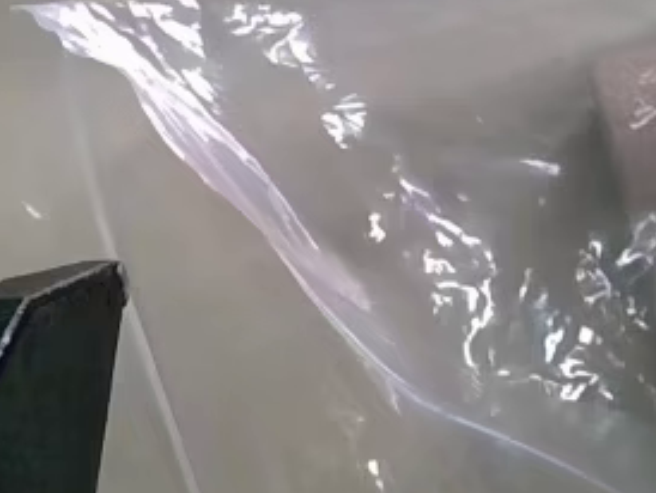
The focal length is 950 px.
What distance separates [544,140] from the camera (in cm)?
20.8

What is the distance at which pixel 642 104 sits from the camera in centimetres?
20.3

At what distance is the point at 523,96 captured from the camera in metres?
0.215

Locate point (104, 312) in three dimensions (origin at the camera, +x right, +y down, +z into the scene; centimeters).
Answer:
(-2.2, 0.7, 9.6)

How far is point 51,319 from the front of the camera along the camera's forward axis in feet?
0.263

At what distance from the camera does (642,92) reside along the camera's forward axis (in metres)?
0.204

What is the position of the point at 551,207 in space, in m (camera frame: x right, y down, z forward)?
(0.047, -0.008, 0.199)

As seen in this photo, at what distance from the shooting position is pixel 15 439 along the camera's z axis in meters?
0.071

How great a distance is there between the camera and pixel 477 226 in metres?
0.198

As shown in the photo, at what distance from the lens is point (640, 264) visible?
18.7 centimetres

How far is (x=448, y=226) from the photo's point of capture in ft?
0.648
